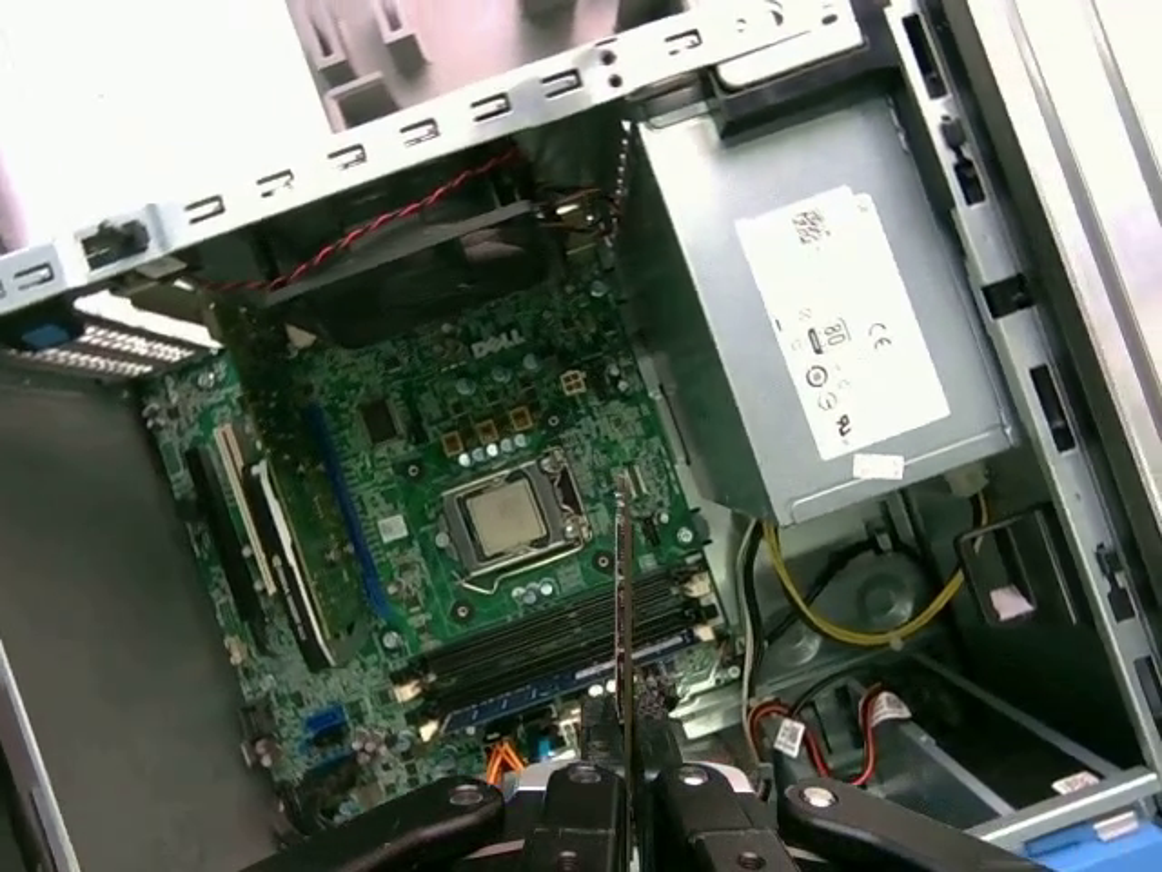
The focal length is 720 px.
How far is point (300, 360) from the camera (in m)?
0.364
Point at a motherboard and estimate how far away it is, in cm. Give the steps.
Location: (396, 500)
Opposite edges: (206, 583), (667, 446)
Apparent size = sqrt((667 - 206)^2 + (583 - 446)^2) = 481 px
True size ≈ 24.3 cm
Distance from the camera = focal length * true size / apparent size = 720 * 24.3 / 481 = 36.4 cm
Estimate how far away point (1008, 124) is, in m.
0.204
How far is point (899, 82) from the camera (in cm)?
21.7
